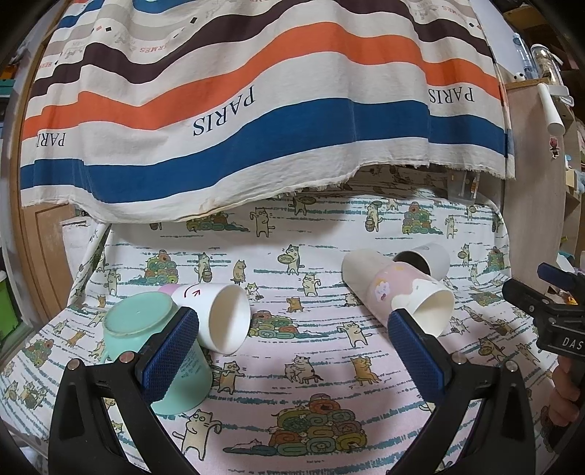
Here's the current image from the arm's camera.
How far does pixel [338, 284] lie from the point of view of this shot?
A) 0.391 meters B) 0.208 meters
A
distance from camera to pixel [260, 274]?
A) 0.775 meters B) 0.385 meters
B
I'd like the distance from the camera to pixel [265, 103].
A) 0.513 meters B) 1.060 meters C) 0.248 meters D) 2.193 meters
C
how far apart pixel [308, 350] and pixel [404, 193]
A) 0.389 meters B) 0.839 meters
A
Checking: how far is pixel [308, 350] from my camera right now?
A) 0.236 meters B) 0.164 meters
A
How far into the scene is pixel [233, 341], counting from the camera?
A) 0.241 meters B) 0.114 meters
A
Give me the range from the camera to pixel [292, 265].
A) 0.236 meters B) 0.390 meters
B
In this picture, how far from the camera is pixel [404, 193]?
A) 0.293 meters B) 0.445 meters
B
